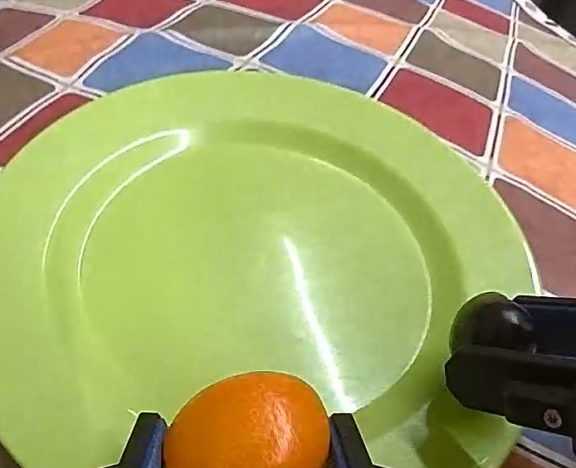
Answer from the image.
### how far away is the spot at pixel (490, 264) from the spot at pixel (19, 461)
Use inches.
It comes to 7.1 in.

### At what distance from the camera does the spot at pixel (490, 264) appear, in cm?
Roughly 19.3 cm from the viewpoint.

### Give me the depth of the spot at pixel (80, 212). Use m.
Roughly 0.187 m.

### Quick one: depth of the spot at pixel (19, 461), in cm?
Roughly 11.3 cm from the viewpoint.

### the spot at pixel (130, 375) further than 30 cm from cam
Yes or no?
no

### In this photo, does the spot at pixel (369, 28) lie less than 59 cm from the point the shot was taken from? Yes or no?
yes

